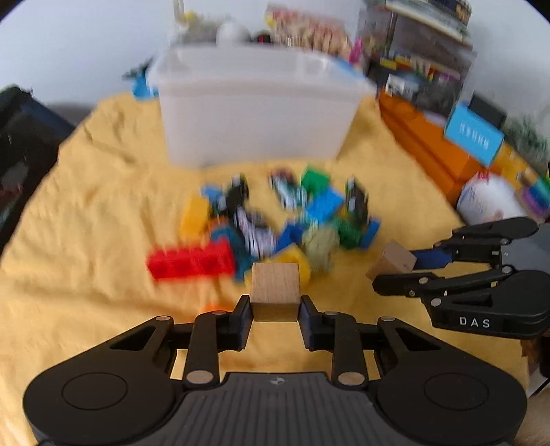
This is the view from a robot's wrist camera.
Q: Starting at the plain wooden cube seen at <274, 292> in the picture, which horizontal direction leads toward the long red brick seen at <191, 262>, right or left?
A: left
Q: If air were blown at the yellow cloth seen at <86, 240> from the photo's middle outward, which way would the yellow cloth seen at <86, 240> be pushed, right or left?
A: left
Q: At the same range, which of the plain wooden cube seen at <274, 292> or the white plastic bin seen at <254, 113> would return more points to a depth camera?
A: the white plastic bin
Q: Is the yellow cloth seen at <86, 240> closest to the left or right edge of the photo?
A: left
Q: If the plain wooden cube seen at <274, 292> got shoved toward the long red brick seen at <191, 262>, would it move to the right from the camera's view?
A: no
